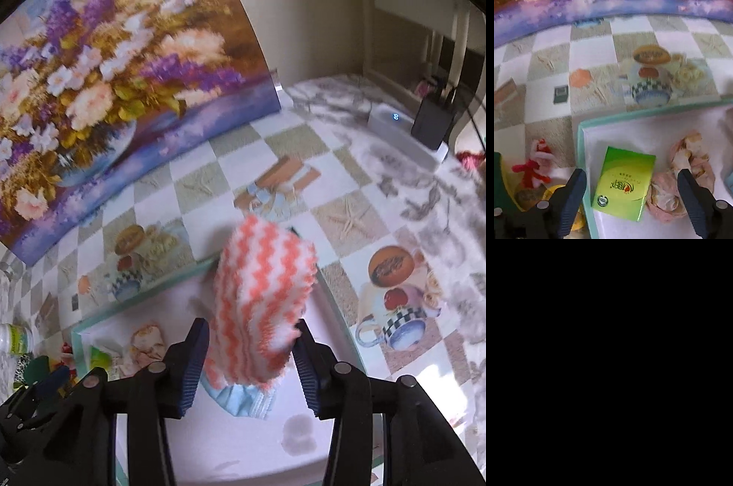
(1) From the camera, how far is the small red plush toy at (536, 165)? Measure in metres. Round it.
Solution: Roughly 0.16 m.
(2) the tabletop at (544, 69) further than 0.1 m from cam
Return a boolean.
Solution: true
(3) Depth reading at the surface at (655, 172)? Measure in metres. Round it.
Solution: About 0.17 m from the camera.
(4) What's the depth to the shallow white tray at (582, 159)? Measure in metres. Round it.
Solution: 0.15 m from the camera.
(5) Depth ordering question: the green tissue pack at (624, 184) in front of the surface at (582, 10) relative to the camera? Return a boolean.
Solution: true
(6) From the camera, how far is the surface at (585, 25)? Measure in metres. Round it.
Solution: Somewhere near 0.25 m.
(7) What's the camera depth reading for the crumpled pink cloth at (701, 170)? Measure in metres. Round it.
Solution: That's 0.14 m.
